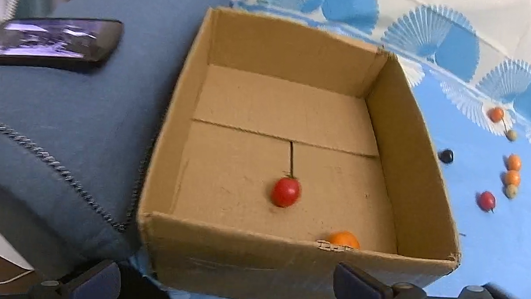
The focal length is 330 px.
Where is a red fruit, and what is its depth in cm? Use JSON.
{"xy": [286, 191], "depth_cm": 34.5}
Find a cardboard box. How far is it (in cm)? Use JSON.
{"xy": [261, 84], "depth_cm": 47.5}
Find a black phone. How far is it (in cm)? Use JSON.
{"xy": [45, 42], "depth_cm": 25.7}
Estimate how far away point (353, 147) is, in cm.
42.7
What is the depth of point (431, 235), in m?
0.277
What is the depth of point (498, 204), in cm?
44.3
